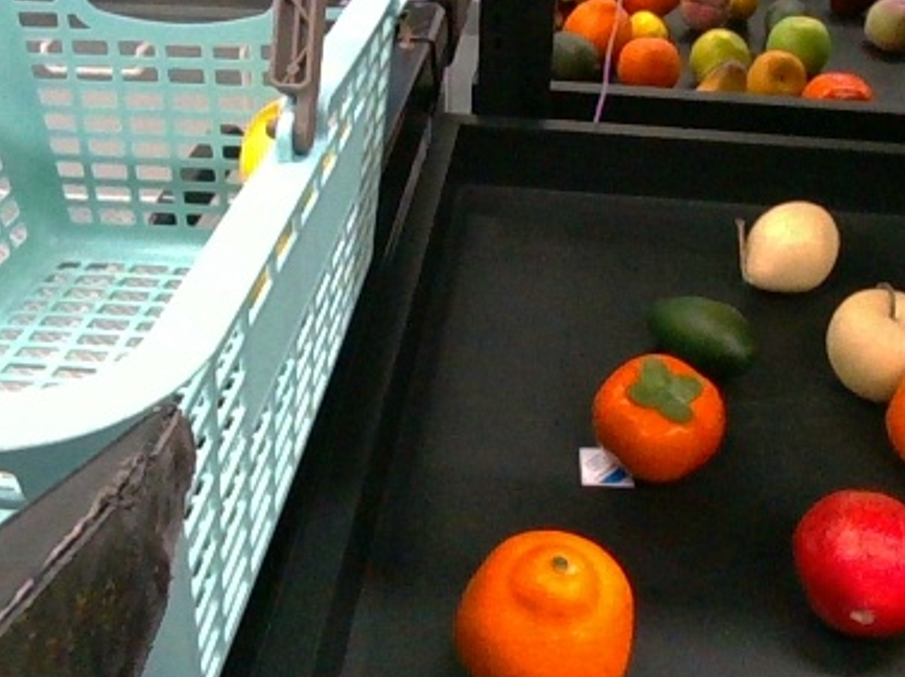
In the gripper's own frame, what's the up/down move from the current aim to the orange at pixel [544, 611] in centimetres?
Roughly 31.2 cm down.
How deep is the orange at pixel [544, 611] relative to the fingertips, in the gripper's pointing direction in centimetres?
Estimated 23.0 cm.
